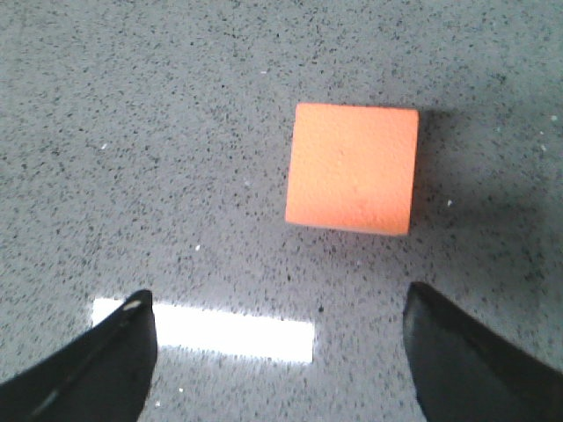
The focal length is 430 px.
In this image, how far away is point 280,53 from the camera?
287 mm

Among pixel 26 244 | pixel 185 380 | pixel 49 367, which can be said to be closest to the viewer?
pixel 49 367

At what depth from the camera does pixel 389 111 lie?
0.211 metres

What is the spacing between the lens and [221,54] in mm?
294

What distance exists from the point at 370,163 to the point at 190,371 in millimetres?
174

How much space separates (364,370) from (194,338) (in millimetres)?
107

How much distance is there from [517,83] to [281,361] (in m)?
0.219

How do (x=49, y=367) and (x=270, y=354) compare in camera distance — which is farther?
(x=270, y=354)

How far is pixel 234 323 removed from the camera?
0.274m

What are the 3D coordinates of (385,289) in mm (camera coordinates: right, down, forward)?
(64, 53, 261)

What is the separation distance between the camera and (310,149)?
0.706 ft

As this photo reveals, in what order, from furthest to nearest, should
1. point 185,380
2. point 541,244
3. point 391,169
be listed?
point 185,380 → point 541,244 → point 391,169

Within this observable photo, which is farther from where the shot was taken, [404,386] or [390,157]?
[404,386]

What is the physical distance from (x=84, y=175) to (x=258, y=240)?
0.430ft

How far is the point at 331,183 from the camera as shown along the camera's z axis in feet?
0.694

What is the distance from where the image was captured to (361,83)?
0.276 m

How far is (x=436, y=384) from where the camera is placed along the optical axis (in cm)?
9.6

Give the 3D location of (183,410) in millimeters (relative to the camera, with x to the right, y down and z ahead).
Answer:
(-60, 131, 274)

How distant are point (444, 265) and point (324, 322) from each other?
0.079m

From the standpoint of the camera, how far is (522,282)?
24.9 centimetres

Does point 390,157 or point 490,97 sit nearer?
point 390,157

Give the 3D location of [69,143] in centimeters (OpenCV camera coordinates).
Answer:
(-14.6, -4.0, 30.6)

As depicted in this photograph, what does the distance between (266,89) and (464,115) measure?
0.410ft
